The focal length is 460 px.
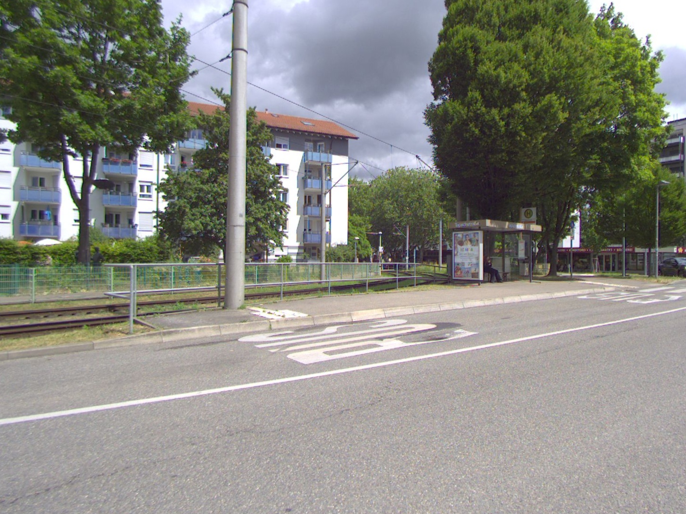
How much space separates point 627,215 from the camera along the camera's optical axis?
29.5 meters

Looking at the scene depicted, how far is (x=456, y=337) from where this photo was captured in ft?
25.0

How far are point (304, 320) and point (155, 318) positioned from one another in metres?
2.77

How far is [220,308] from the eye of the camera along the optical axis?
9294mm

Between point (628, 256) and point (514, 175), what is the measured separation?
199ft

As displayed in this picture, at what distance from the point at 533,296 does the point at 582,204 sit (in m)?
20.2

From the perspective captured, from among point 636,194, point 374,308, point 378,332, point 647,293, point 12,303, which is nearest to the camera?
point 378,332

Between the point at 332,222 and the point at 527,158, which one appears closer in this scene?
the point at 527,158

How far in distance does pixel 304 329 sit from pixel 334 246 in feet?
124

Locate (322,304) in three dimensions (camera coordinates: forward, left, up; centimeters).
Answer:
(1035, 45, -101)

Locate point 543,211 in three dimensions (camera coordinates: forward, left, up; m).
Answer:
(34.25, -14.85, 3.24)

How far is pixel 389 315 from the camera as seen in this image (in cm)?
1005

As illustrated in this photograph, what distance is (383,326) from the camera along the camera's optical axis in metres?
8.57

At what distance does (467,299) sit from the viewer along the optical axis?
1271 cm

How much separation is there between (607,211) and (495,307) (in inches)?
1111

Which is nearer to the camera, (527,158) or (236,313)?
(236,313)

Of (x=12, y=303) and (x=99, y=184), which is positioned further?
(x=99, y=184)

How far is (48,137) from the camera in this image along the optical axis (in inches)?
699

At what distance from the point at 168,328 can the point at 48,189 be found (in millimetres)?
37675

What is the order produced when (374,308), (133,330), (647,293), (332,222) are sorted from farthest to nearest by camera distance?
(332,222) → (647,293) → (374,308) → (133,330)

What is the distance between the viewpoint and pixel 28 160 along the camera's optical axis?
37324 millimetres

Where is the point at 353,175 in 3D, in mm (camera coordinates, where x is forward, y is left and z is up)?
(65523, -1484, 11116)

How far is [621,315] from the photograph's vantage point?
1056cm
